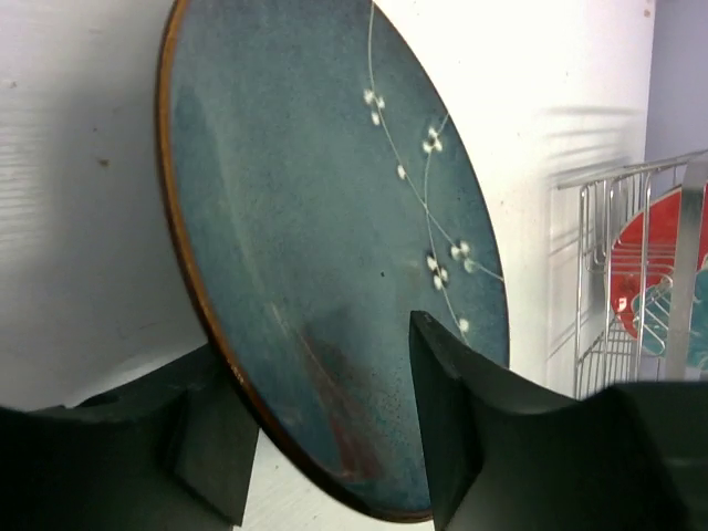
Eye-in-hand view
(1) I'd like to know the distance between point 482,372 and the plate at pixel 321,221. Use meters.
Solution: 0.098
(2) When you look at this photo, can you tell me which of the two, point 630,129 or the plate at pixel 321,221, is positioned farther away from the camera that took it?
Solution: point 630,129
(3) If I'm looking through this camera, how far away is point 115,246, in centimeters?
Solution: 13.6
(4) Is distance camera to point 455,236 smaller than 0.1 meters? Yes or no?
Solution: No.
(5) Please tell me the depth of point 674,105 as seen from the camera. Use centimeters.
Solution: 64.0
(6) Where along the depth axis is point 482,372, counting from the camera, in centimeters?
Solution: 8.9
